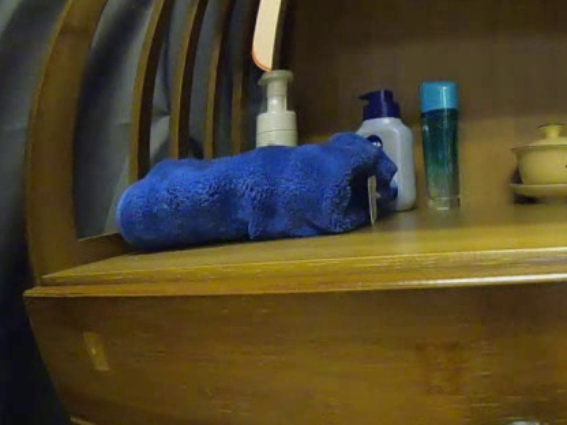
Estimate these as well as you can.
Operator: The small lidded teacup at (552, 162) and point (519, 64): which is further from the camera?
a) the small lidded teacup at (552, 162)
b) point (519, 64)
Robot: b
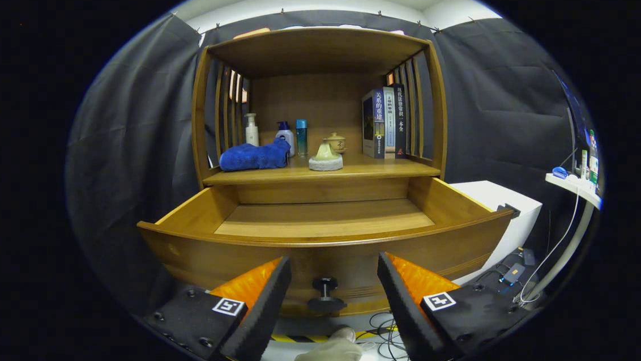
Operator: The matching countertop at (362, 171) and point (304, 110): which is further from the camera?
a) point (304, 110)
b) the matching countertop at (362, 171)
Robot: a
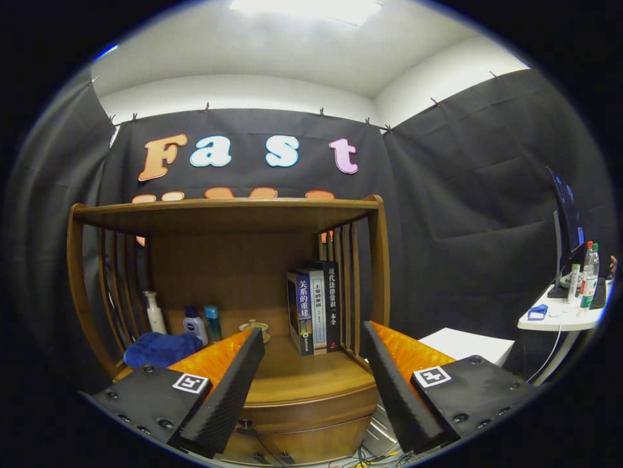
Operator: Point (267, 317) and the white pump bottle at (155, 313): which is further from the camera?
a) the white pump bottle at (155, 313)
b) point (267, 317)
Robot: b
